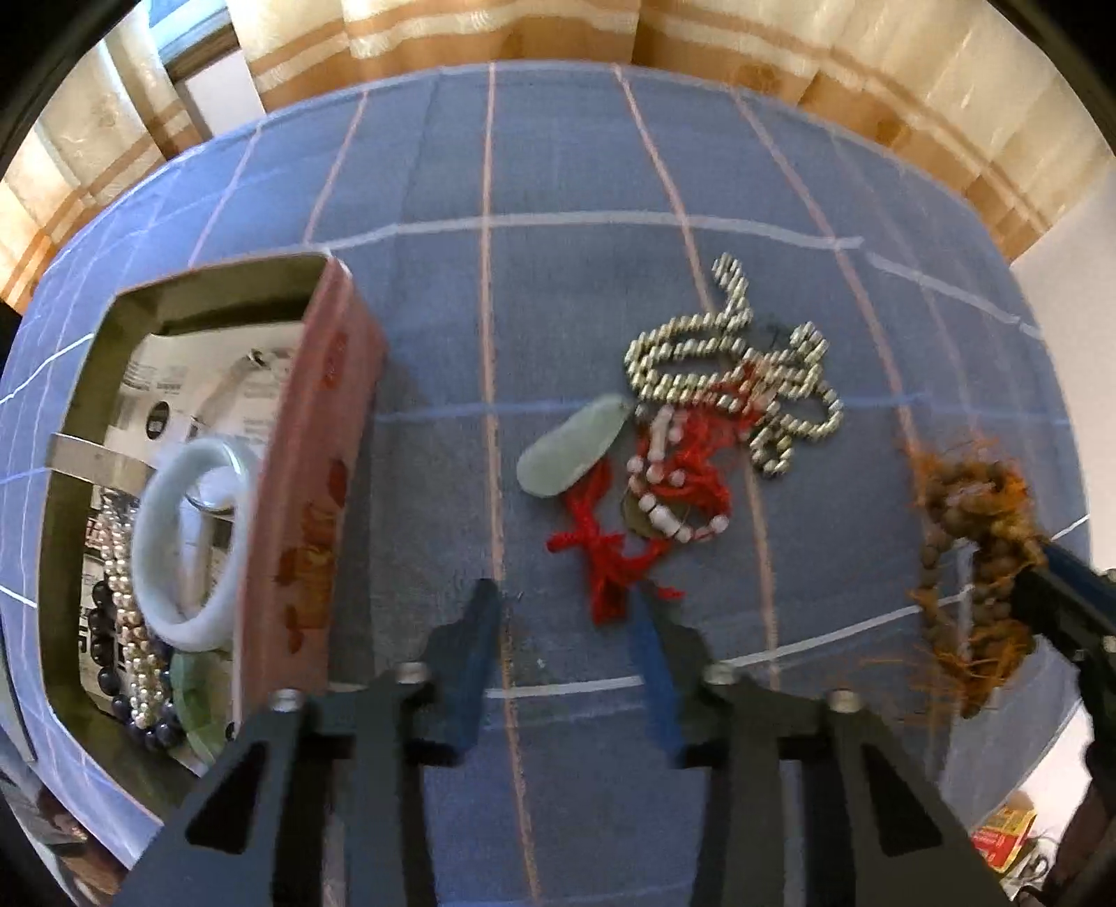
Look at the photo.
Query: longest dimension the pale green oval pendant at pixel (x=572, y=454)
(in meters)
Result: Approximately 0.047 meters.
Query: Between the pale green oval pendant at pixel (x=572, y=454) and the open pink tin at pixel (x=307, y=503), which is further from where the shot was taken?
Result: The pale green oval pendant.
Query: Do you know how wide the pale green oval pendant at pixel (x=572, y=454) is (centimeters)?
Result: Approximately 1.7 centimeters.
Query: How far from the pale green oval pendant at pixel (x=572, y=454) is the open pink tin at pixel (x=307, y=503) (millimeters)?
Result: Approximately 82 millimeters.
